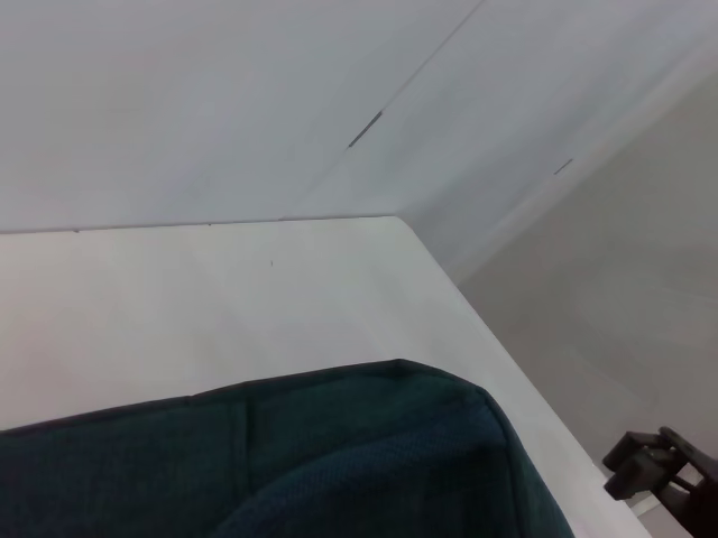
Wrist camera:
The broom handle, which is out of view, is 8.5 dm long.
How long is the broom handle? The broom handle is 8.5 dm long.
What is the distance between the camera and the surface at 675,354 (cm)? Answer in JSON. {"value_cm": 147.2}
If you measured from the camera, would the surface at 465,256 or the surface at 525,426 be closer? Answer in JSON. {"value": "surface at 525,426"}
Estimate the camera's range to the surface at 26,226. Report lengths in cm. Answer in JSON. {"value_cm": 42.9}
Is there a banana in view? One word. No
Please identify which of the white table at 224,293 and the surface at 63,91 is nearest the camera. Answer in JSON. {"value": "surface at 63,91"}
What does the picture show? A dark green and blue cloth lies on a white surface beside pale walls or panels, with part of a dark object at the lower right edge.
